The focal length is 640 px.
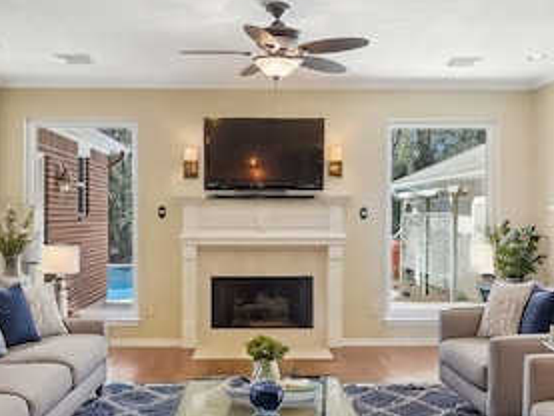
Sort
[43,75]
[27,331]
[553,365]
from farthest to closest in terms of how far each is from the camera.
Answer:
[43,75] > [27,331] > [553,365]

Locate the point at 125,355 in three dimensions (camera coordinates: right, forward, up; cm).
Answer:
(-150, 625, -145)

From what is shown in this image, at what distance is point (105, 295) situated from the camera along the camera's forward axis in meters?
8.84

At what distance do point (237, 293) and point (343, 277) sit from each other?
1.13 metres

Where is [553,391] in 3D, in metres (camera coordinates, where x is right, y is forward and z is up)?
(1.43, 3.32, -0.95)

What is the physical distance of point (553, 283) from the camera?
252 inches

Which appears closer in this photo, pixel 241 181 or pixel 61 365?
pixel 61 365

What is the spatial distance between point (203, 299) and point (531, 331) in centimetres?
338

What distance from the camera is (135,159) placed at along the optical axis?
670 cm

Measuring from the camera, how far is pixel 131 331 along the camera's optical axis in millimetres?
6690

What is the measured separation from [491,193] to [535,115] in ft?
3.06

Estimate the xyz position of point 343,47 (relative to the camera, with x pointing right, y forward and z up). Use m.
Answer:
(0.41, 3.98, 0.99)

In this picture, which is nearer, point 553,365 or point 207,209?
point 553,365

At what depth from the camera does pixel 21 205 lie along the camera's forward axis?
6.62 m

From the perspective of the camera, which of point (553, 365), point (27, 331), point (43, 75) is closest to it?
point (553, 365)

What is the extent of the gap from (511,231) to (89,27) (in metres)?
4.61

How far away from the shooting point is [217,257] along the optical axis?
6611 millimetres

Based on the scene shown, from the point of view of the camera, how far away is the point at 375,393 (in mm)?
4900

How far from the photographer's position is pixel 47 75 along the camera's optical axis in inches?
251

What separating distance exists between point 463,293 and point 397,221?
113 cm

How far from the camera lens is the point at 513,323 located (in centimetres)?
450

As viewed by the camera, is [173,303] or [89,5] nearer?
[89,5]

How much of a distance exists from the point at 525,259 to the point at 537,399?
3.23 metres
